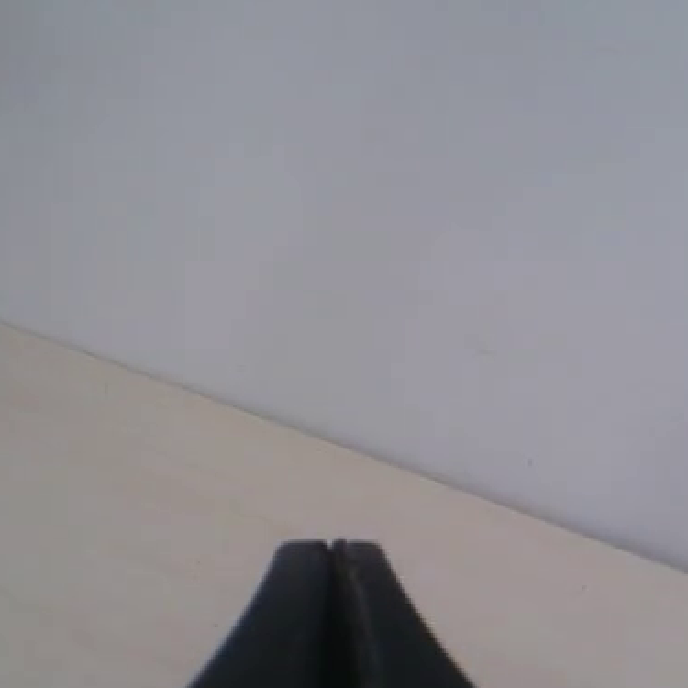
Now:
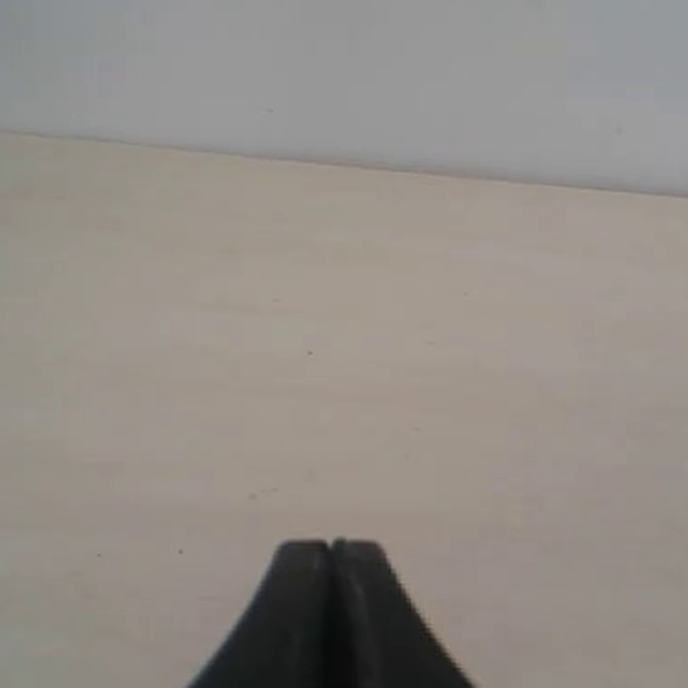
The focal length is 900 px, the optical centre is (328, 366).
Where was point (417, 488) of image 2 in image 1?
out of view
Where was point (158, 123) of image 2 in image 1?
[147, 353]
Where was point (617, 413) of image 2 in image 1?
out of view
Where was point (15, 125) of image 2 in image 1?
[20, 322]
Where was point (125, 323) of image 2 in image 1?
[70, 561]
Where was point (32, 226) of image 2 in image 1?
[10, 435]
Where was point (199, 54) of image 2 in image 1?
[199, 310]
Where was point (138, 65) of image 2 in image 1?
[144, 304]
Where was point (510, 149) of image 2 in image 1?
[444, 451]
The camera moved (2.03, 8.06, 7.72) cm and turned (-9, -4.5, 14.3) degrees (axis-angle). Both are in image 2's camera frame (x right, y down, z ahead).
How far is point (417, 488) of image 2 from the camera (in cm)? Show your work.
Match in image 1: out of view, so can't triangulate
Depth by eye ≈ 39.4 cm
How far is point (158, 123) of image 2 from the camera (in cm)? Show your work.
Match in image 1: (147, 353)
Lens distortion: small
Corrected for the turn = (147, 353) rotated by (9, 4.5, -14.3) degrees = (202, 249)
Shift in y = 249 - 123 = 126 px
Pixels from centre = 249 - 366 = -117 px
Depth = (focal length × move down - pixels from centre × move ahead) / shift = (900 × 8.06 - (-117) × 7.72) / 126 = (7254 - (-903.24)) / 126 = 8157.24 / 126 = 64.7 cm
